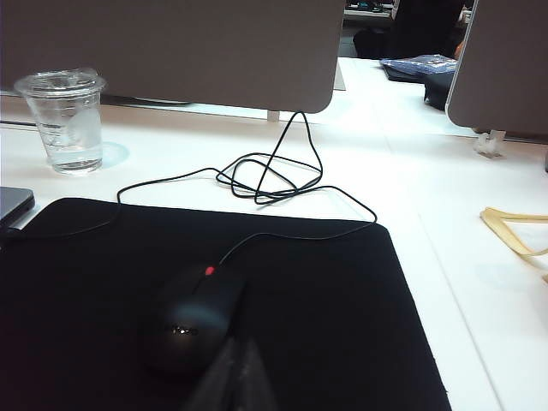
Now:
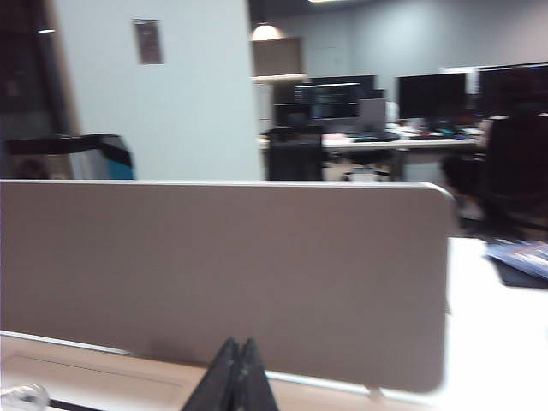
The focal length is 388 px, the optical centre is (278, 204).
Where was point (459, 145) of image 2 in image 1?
[374, 18]
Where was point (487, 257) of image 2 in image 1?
[379, 67]
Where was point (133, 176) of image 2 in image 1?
out of view
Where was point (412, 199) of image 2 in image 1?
out of view
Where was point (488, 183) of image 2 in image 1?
[392, 53]
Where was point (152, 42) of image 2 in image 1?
out of view
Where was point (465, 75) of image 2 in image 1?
out of view
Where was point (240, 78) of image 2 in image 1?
out of view
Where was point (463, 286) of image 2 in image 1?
[356, 79]
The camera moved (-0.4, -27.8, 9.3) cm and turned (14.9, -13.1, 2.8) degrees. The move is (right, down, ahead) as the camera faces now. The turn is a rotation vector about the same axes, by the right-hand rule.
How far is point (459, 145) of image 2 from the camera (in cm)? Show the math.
In image 1: (374, 18)
Lens distortion: small
Corrected for the turn = (374, 18) rotated by (-14.9, 13.1, -2.8) degrees = (455, 115)
Parallax in y = 115 − 145 = -30 px
Pixels from centre = 115 − 204 = -89 px
Depth = (focal length × move down − pixels from centre × move ahead) ÷ parallax = (388 × (-27.8) − (-89) × 9.3) ÷ (-30) = (-10786.4 − (-827.7)) ÷ (-30) = -9958.7 ÷ (-30) = 332.0 cm
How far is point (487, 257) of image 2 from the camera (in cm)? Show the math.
In image 1: (379, 67)
Lens distortion: small
Corrected for the turn = (379, 67) rotated by (-14.9, 13.1, -2.8) degrees = (468, 160)
Parallax in y = 160 − 257 = -97 px
Pixels from centre = 160 − 204 = -44 px
Depth = (focal length × move down − pixels from centre × move ahead) ÷ parallax = (388 × (-27.8) − (-44) × 9.3) ÷ (-97) = (-10786.4 − (-409.2)) ÷ (-97) = -10377.2 ÷ (-97) = 107.0 cm
